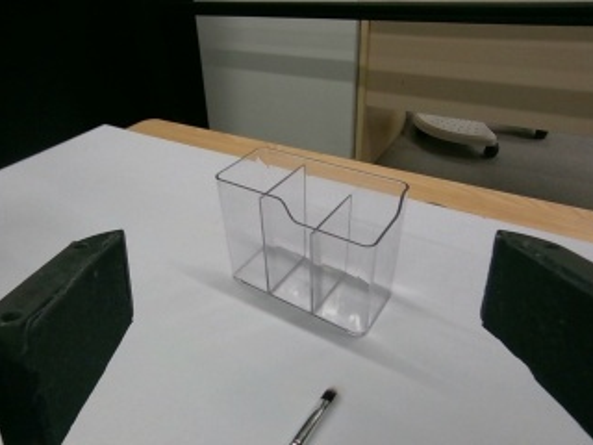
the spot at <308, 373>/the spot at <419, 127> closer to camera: the spot at <308, 373>
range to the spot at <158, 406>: 254 mm
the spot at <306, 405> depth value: 254 mm
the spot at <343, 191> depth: 313 mm
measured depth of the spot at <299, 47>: 1504 mm
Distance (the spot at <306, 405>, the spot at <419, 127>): 1847 mm
